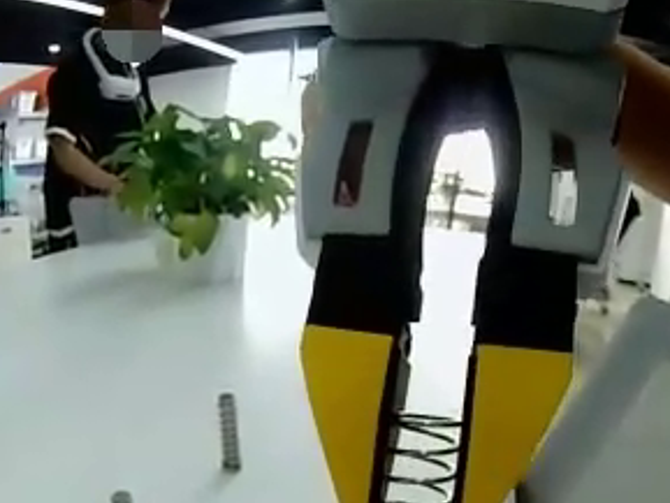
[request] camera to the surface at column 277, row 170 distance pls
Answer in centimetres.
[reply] Roughly 86.4 cm
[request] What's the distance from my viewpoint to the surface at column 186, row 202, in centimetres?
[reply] Roughly 79.3 cm
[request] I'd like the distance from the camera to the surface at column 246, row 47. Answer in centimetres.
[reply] Roughly 540.5 cm
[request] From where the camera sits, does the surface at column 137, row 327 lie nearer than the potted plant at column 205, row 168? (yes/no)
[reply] Yes
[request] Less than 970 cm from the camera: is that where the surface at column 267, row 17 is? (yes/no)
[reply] Yes
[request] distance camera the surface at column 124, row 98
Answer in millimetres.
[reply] Roughly 1410 mm
